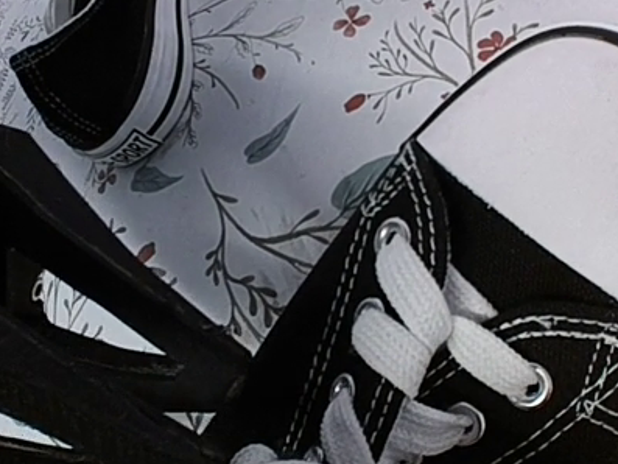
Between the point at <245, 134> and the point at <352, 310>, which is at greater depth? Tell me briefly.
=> I'd go with the point at <245, 134>.
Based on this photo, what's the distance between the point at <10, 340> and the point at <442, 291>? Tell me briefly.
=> It's about 0.076 metres.
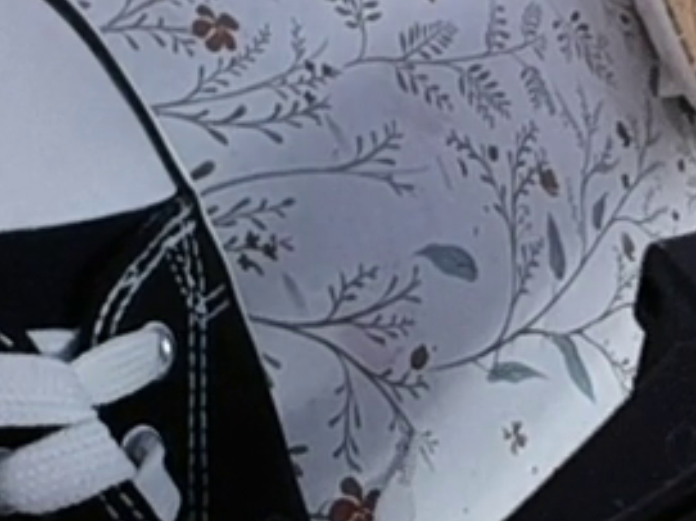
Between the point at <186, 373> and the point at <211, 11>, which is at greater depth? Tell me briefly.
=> I'd go with the point at <211, 11>.
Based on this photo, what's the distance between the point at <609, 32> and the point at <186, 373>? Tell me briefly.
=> It's about 0.313 metres.
